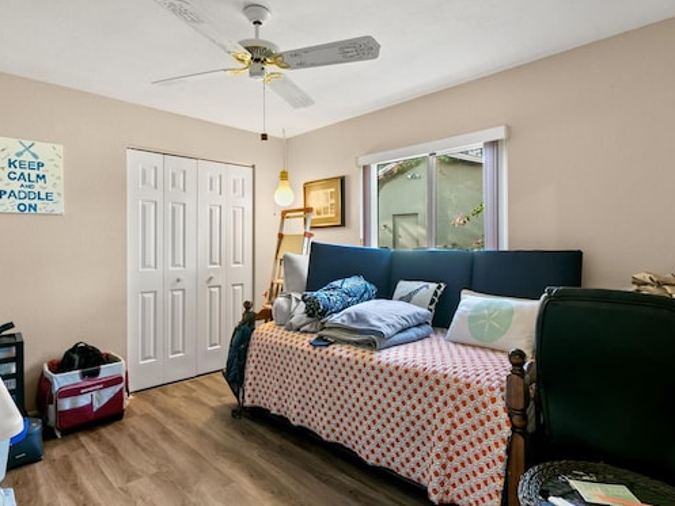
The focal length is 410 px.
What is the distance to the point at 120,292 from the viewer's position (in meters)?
3.37

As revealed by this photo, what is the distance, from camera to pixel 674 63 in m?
2.14

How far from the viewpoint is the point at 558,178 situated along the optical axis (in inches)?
102

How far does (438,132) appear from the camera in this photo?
3.20m

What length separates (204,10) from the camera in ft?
6.67

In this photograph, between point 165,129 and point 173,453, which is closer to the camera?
point 173,453

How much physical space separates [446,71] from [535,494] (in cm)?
255

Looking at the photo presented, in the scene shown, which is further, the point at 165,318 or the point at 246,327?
the point at 165,318

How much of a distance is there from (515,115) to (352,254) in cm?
157

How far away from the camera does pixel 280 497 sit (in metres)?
2.06

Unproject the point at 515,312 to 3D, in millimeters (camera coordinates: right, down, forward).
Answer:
(982, 327, 2263)

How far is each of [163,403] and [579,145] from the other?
3.48 metres

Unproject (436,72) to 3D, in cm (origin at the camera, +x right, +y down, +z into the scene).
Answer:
(70, -127, 283)

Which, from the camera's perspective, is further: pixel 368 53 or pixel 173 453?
pixel 173 453

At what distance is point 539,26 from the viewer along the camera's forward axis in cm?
221

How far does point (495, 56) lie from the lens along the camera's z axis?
2580 millimetres

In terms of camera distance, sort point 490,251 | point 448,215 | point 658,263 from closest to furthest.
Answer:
point 658,263
point 490,251
point 448,215

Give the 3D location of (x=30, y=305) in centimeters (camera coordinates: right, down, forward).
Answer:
(-218, 37, 292)

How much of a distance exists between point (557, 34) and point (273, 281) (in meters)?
2.91

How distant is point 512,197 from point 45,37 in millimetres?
3034

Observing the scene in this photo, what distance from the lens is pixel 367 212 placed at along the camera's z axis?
12.4 feet

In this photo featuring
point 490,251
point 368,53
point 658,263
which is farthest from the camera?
point 490,251

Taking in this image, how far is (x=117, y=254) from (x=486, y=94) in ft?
10.3
